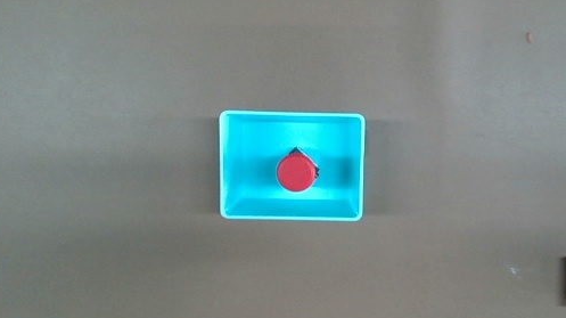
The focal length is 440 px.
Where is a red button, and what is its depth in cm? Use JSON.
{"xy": [296, 168], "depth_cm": 43.3}
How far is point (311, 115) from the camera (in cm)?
44.1
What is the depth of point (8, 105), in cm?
49.6
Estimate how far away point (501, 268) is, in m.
0.533
